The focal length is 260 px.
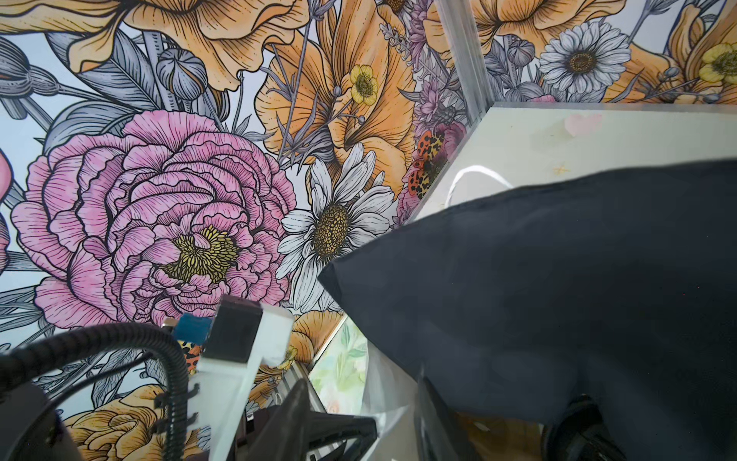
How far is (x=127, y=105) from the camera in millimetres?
286

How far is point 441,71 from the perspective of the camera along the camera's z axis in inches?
20.50

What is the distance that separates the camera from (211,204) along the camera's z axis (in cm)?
36.9

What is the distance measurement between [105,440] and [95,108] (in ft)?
1.527

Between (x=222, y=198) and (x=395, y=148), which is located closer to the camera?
(x=222, y=198)

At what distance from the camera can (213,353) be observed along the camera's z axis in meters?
0.147

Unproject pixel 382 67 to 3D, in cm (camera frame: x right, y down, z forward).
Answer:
(3.7, -27.9, 44.5)

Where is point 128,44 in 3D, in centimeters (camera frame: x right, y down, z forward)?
(-24.4, -19.3, 27.0)

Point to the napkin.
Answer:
(559, 280)

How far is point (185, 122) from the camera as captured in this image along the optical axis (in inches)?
12.59

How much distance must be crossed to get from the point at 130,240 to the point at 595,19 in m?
0.709

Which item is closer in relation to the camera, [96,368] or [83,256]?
[83,256]

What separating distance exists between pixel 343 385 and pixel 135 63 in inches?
20.40

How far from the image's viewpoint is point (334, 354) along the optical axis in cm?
52.1

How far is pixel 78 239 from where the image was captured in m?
0.304

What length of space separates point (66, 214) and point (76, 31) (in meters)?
0.177

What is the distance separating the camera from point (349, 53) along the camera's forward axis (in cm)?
40.4

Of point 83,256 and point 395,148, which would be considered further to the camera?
point 395,148
